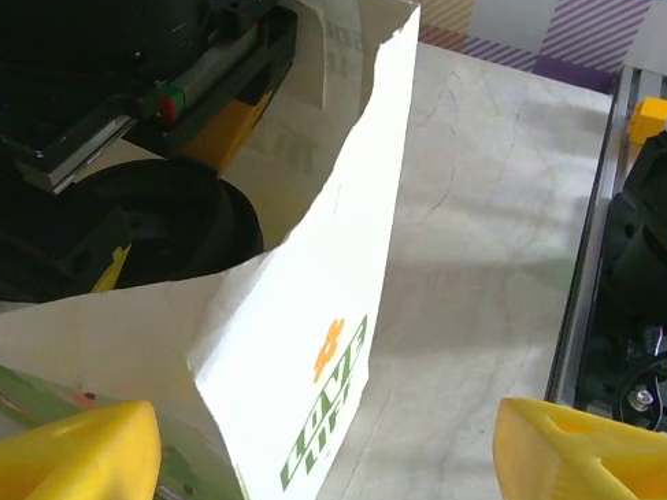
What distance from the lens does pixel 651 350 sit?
367 mm

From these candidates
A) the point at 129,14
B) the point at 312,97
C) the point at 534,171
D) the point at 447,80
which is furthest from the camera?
the point at 447,80

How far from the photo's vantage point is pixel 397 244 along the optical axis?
0.427 m

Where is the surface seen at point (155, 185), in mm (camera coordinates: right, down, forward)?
(-69, -25, 206)

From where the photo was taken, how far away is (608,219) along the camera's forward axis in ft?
1.462

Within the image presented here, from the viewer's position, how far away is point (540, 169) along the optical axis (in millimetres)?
486

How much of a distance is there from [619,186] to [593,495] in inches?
18.84

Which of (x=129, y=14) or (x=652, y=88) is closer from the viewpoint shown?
(x=129, y=14)

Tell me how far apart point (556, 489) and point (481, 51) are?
659 mm

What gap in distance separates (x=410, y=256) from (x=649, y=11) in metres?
0.386

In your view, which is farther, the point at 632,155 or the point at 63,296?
the point at 632,155

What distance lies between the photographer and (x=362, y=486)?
0.318m

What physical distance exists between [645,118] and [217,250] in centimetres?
46.2

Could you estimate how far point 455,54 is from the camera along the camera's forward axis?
594mm

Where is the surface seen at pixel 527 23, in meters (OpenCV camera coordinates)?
(0.222, -0.258, 0.606)

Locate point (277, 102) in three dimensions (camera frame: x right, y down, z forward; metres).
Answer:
(-0.021, -0.055, 0.198)

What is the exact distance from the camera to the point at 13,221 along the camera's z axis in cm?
11.8

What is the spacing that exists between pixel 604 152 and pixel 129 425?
0.525 meters

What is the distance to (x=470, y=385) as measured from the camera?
1.177 ft

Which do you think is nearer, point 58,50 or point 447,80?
point 58,50

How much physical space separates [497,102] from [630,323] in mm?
261

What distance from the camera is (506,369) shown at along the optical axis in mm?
368

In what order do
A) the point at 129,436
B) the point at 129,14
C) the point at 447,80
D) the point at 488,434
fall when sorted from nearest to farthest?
the point at 129,436
the point at 129,14
the point at 488,434
the point at 447,80
